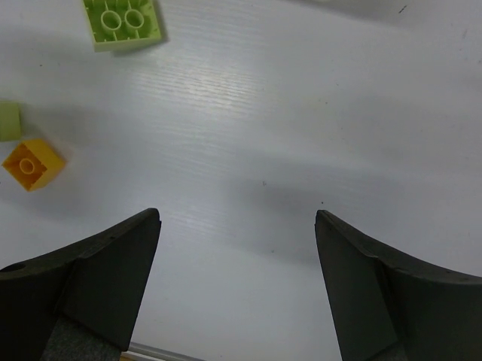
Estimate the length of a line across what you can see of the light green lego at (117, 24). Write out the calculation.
Real size ≈ 4.6 cm
Edge pixels: (90, 26), (157, 22)
Size in pixels = sqrt((157 - 90)^2 + (26 - 22)^2) = 67 px
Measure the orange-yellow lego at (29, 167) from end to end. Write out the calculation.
Real size ≈ 3.7 cm
Edge pixels: (17, 180), (50, 148)
Size in pixels = sqrt((50 - 17)^2 + (180 - 148)^2) = 46 px
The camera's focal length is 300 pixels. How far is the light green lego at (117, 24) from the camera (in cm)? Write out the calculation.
Depth = focal length * real size / size in pixels = 300 * 4.6 / 67 = 20.6 cm
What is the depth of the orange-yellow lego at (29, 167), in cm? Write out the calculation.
Depth = focal length * real size / size in pixels = 300 * 3.7 / 46 = 24.1 cm
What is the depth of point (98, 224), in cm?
27.2
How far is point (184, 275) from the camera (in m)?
0.28
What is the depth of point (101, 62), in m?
0.24
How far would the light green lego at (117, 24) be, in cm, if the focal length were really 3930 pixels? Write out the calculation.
Depth = focal length * real size / size in pixels = 3930 * 4.6 / 67 = 269.8 cm
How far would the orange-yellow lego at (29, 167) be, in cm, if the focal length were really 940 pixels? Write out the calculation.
Depth = focal length * real size / size in pixels = 940 * 3.7 / 46 = 75.6 cm
